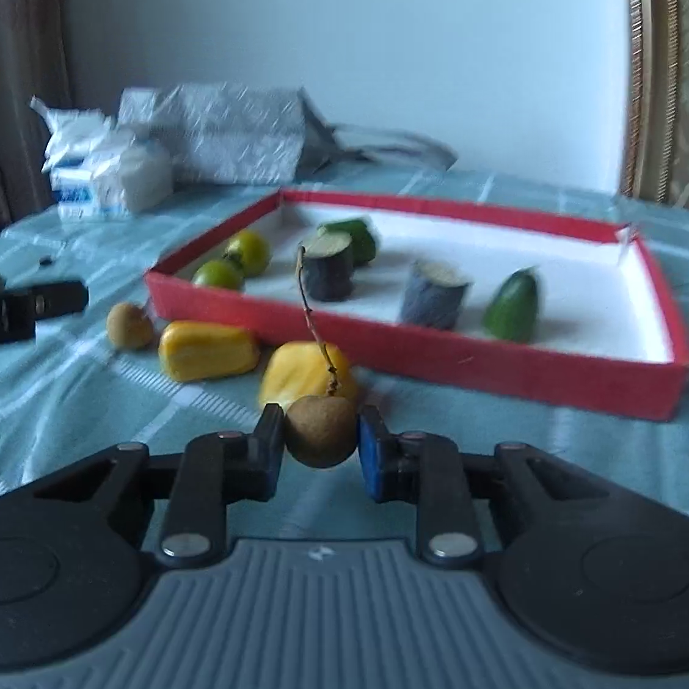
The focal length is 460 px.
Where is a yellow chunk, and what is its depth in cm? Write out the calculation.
Position in the image: (195, 352)
Edges: (159, 351), (258, 351)
Span in pixels = 258 − 159 = 99 px
Real span ≈ 5.2 cm
Depth = focal length × real span / span in pixels = 460 × 5.2 / 99 = 24.2 cm
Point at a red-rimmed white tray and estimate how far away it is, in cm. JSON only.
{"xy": [609, 299], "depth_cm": 27.0}
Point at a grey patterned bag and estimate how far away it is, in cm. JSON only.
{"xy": [222, 131], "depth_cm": 53.7}
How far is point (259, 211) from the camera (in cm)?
38.9
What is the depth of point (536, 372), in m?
0.189
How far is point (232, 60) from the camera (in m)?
0.804
